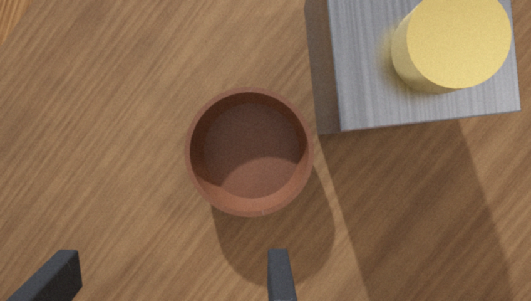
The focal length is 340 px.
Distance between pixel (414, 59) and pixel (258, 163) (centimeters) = 9.9
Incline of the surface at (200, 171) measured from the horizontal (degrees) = 77
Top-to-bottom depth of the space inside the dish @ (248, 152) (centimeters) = 1.6
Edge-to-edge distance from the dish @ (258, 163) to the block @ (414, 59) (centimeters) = 0.5
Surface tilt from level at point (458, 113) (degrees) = 1
